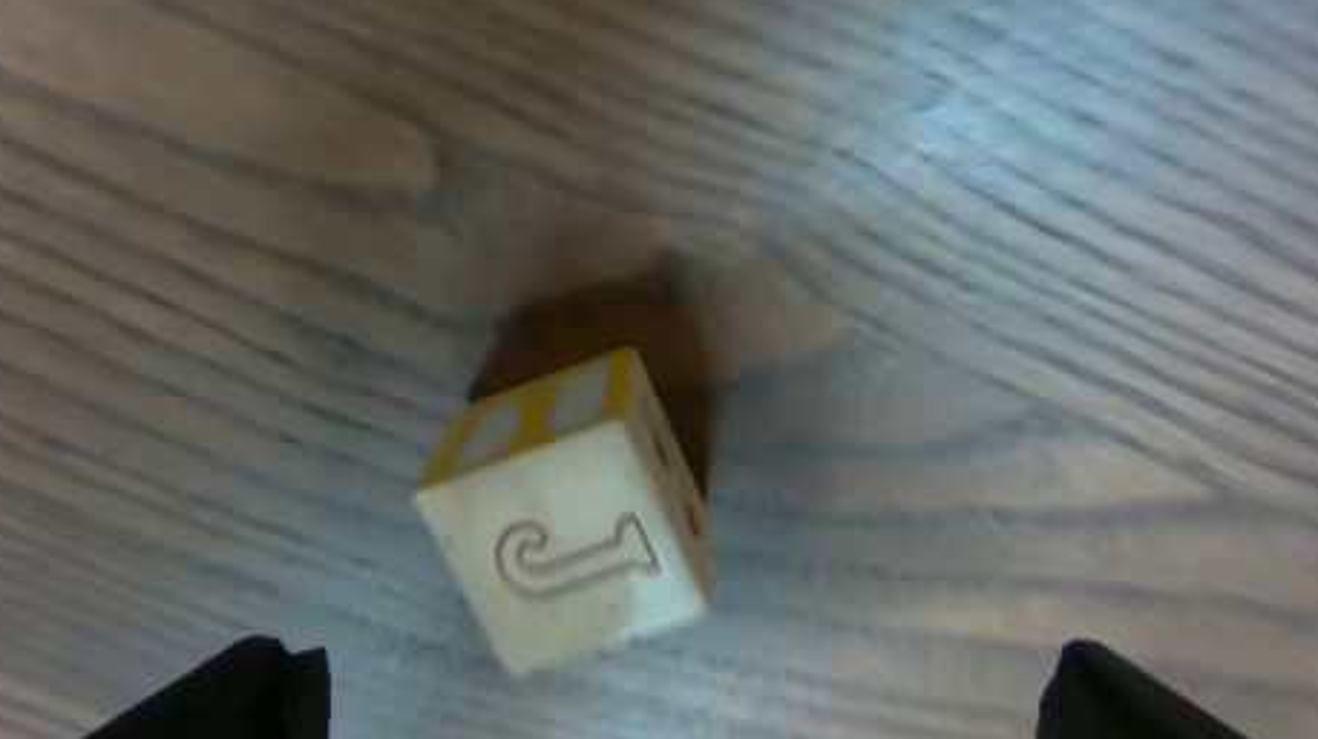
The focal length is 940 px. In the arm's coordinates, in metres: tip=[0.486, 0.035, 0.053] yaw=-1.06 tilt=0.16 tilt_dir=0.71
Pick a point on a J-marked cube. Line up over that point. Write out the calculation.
J-marked cube: at (562, 504)
Where the gripper would land: (651, 566)
Offset right in the image ≈ -0.011 m
Offset up in the image ≈ 0.009 m
Image right, in the arm's axes = (cos(yaw), sin(yaw)) = (cos(-1.06), sin(-1.06)) = (0.489, -0.872)
Image up, in the arm's axes = (-sin(yaw), cos(yaw)) = (0.872, 0.489)
Move = offset right × image right + offset up × image up = -0.011 × (0.489, -0.872) + 0.009 × (0.872, 0.489) = (0.002, 0.014) m
Goal = tip + move = (0.486, 0.035) + (0.002, 0.014) = (0.488, 0.049) m
Distance to move = √(0.002² + 0.014²) = 0.014 m
Lined up before the move (within 0.02 m)? 0.014 < 0.02, so yes
